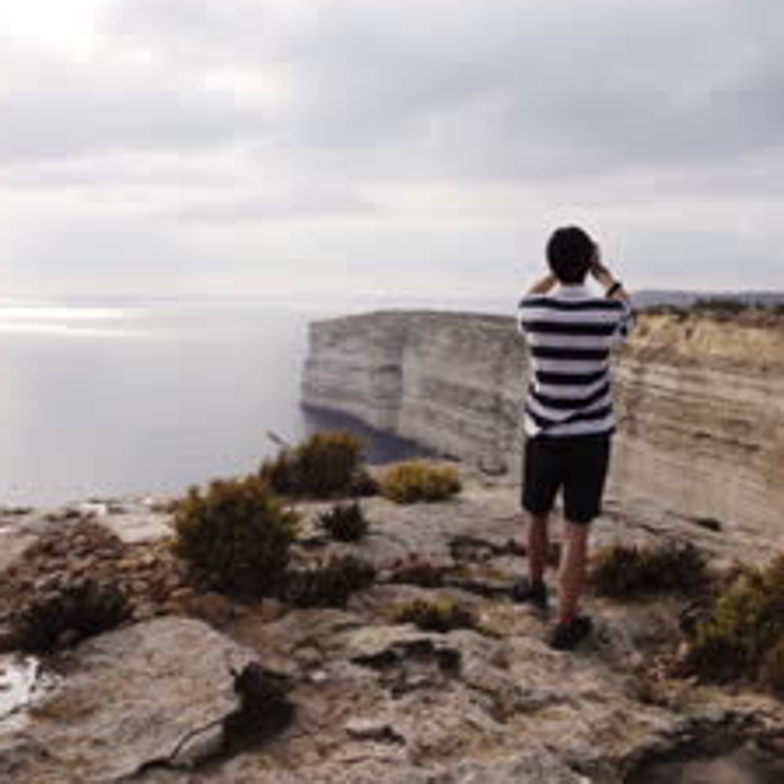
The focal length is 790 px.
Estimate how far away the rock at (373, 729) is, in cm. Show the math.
Opposite edges: (344, 730), (401, 735)
Physical size ~ 29.9 cm
Size in pixels = sqrt((401 - 344)**2 + (735 - 730)**2) = 57 px
Depth = focal length * physical size / size in pixels = 790 * 29.9 / 57 = 414.4 cm
